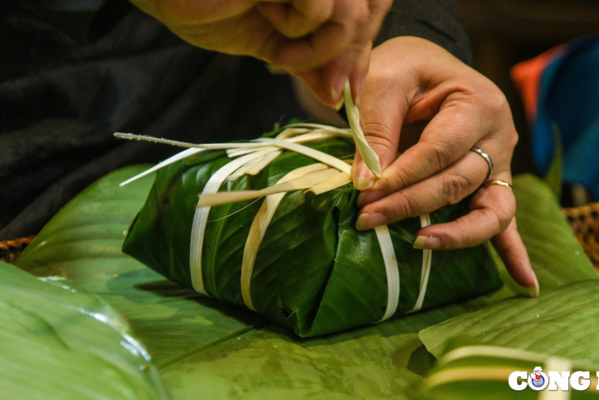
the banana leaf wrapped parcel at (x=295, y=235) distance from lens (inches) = 15
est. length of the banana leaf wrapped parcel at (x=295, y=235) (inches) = 8
